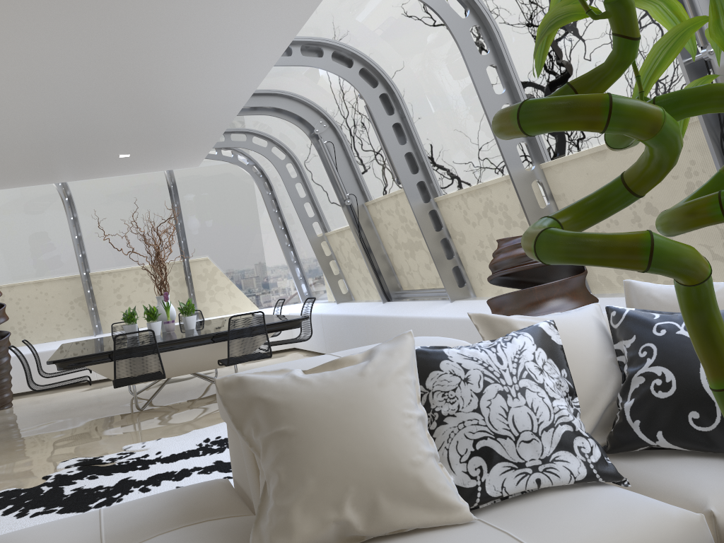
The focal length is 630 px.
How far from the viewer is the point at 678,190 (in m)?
3.68

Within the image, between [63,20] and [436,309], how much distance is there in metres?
3.89

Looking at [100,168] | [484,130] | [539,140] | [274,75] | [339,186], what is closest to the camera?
[539,140]

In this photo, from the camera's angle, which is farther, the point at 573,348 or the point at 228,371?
the point at 228,371

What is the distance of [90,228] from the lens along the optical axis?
980 centimetres

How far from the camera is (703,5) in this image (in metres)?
3.02

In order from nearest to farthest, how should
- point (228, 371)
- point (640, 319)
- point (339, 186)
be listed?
point (640, 319) → point (339, 186) → point (228, 371)

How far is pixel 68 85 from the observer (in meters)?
4.84

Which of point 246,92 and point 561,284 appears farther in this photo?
point 246,92

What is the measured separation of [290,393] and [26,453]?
15.8 feet

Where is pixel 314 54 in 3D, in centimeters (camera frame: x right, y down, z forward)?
(-43, -198, 571)

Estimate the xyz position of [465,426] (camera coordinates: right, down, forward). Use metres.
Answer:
(0.29, 0.43, 1.75)

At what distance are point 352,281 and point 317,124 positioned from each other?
94.7 inches

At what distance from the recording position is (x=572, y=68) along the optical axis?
13.3 feet

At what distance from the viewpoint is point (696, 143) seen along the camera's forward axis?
3.46 m

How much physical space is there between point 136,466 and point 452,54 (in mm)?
3910

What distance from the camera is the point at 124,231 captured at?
992 cm

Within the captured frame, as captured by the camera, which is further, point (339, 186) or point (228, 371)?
point (228, 371)

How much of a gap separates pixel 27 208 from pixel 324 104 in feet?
17.7

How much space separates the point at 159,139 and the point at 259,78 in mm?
2077

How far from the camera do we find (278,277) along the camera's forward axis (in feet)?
34.8

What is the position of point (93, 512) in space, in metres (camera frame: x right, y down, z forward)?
(-0.92, 0.82, 2.15)

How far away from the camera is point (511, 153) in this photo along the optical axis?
4.52m
